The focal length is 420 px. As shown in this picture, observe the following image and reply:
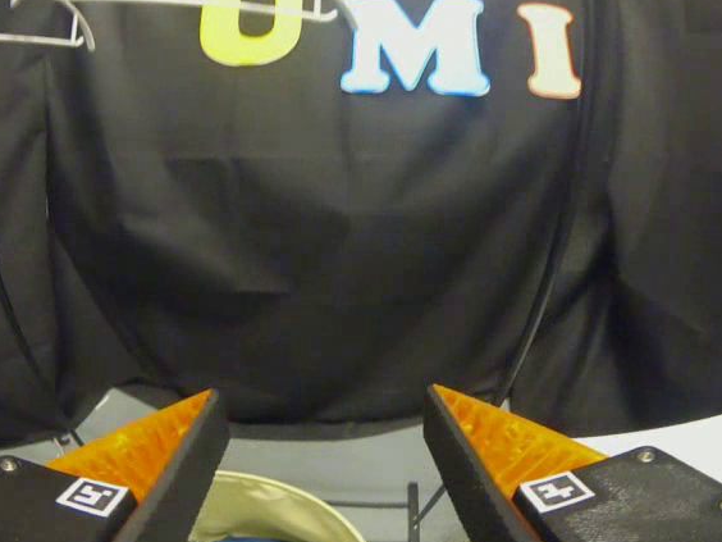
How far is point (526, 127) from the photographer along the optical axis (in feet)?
2.95

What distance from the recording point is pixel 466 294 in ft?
3.56

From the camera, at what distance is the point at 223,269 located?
962 millimetres

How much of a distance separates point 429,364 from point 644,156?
2.835 feet

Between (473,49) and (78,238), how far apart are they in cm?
119.4

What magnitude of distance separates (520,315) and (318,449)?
2.385 feet

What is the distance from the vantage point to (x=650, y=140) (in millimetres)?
788

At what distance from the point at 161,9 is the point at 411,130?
747 millimetres

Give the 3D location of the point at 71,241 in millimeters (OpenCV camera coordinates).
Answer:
(-822, -65, 964)

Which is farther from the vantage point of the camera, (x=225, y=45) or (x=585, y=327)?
(x=585, y=327)

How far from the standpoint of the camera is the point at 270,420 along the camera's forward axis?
1.18 meters

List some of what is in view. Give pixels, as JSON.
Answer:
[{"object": "hamper", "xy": [270, 510]}]

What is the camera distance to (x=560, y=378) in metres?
1.16

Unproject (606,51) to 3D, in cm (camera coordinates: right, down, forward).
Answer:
(69.7, -63.3, 82.8)

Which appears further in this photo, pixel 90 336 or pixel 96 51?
pixel 90 336

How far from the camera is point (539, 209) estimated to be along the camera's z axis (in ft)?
3.29

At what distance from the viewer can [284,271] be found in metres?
0.98
